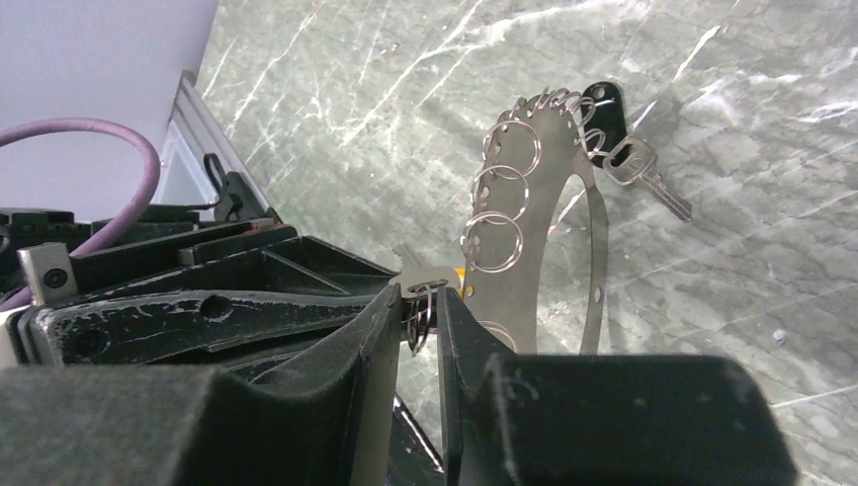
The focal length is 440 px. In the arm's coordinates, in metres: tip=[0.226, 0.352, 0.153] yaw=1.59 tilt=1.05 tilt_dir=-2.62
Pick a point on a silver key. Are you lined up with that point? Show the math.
Silver key: at (648, 174)
Spot straight below the gripper: (477, 287)
Gap right in the picture ≈ 0.035 m
Gap up in the picture ≈ 0.053 m
Picture right, in the arm's axes = (cos(yaw), sin(yaw)) = (cos(1.59), sin(1.59)) = (-0.019, 1.000)
Picture up, in the arm's axes = (-sin(yaw), cos(yaw)) = (-1.000, -0.019)
Move = gap right × picture right + gap up × picture up = 0.035 × (-0.019, 1.000) + 0.053 × (-1.000, -0.019) = (-0.054, 0.034) m
Goal = tip + move = (0.226, 0.352) + (-0.054, 0.034) = (0.172, 0.386) m
Length of the move = √((-0.054)² + 0.034²) = 0.064 m
Lined up (within 0.02 m)? 0.064 ≥ 0.02, so no
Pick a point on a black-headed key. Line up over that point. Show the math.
Black-headed key: at (603, 101)
Spot straight below the gripper: (477, 287)
Gap right in the picture ≈ 0.016 m
Gap up in the picture ≈ 0.093 m
Picture right, in the arm's axes = (cos(yaw), sin(yaw)) = (cos(1.59), sin(1.59)) = (-0.019, 1.000)
Picture up, in the arm's axes = (-sin(yaw), cos(yaw)) = (-1.000, -0.019)
Move = gap right × picture right + gap up × picture up = 0.016 × (-0.019, 1.000) + 0.093 × (-1.000, -0.019) = (-0.093, 0.014) m
Goal = tip + move = (0.226, 0.352) + (-0.093, 0.014) = (0.133, 0.366) m
Length of the move = √((-0.093)² + 0.014²) = 0.094 m
Lined up already (within 0.02 m)? 0.094 ≥ 0.02, so no
